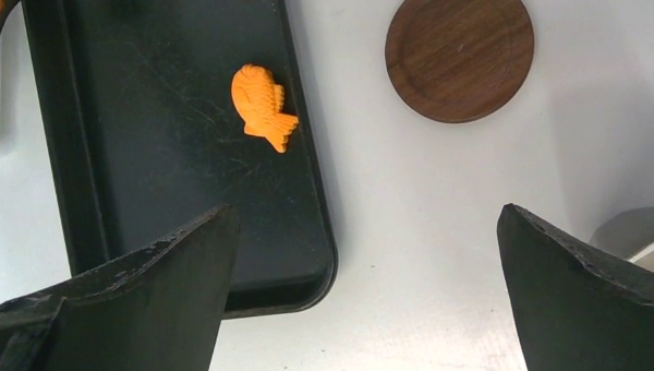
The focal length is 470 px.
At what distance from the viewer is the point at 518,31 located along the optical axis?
25.3 centimetres

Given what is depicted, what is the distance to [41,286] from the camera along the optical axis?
0.463m

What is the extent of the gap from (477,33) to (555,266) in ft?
0.655

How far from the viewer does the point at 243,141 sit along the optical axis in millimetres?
350

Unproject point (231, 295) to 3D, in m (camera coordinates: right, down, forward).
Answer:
(-0.070, 0.081, 0.363)

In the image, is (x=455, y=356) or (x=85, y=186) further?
(x=85, y=186)

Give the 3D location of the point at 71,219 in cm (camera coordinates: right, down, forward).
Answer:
(-20.9, 2.8, 40.9)

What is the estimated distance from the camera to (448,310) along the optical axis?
29.4 centimetres

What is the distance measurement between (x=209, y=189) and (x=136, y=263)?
0.895 ft

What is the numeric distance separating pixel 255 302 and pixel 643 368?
0.296m

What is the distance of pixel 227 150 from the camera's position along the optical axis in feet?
1.172

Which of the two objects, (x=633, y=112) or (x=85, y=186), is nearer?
(x=633, y=112)

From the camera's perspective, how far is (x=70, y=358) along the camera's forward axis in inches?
2.76

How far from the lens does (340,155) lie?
0.317m

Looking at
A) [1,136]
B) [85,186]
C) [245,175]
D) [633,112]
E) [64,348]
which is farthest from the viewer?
[1,136]

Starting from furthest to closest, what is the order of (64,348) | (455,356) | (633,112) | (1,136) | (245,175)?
(1,136), (245,175), (455,356), (633,112), (64,348)

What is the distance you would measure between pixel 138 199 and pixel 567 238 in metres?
0.360

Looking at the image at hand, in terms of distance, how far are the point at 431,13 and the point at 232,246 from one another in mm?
200

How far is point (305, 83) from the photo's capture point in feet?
1.061

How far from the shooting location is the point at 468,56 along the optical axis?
268 millimetres

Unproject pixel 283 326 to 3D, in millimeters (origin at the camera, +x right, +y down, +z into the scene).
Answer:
(-30, 102, 350)

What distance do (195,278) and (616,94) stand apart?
9.32 inches
